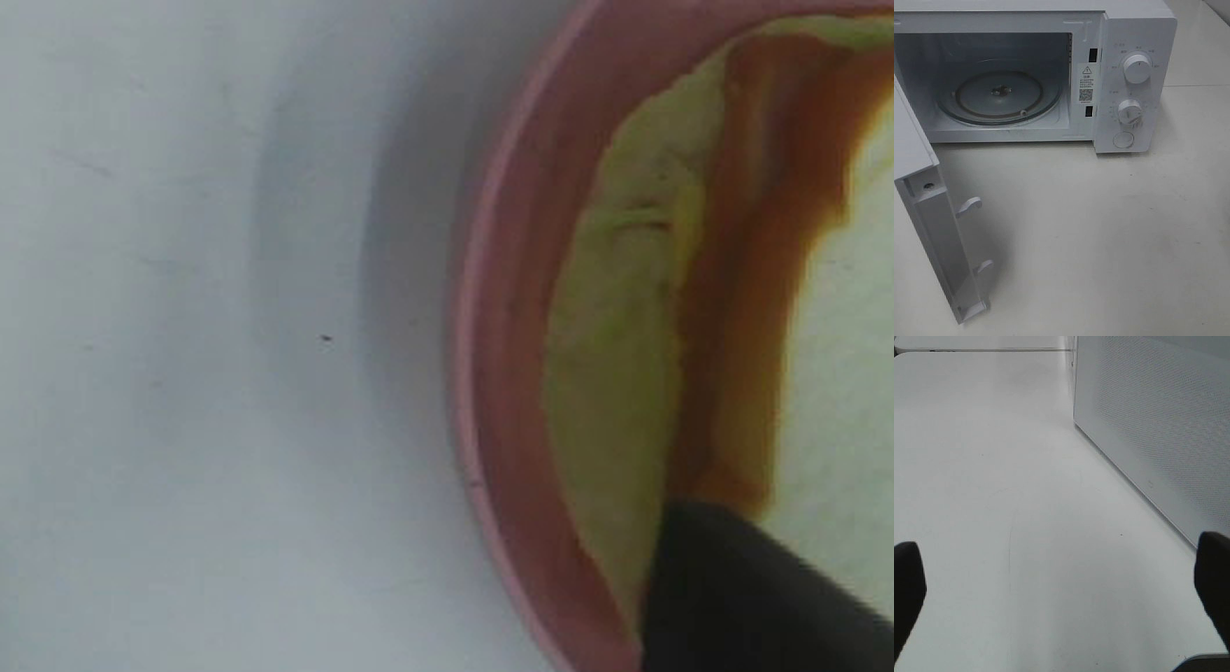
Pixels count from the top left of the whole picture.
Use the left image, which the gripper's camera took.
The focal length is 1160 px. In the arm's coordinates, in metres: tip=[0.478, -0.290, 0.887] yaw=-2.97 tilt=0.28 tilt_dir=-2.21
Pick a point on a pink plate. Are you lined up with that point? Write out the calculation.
Pink plate: at (502, 359)
Where the gripper would land: (173, 330)
Error right in the picture: about 0.069 m
Error up in the picture: about -0.006 m
Picture right, in the arm's axes = (cos(yaw), sin(yaw)) = (cos(-2.97), sin(-2.97)) = (-0.985, -0.171)
Picture up, in the arm's axes = (-sin(yaw), cos(yaw)) = (0.171, -0.985)
Move = error right * picture right + error up * picture up = 0.069 * (-0.985, -0.171) + (-0.006) * (0.171, -0.985) = (-0.069, -0.006) m
Target = tip + move = (0.478, -0.290) + (-0.069, -0.006) = (0.409, -0.296) m
Length of the move = sqrt((-0.069)^2 + (-0.006)^2) = 0.069 m
Lined up (within 0.02 m)? 0.069 >= 0.02, so no
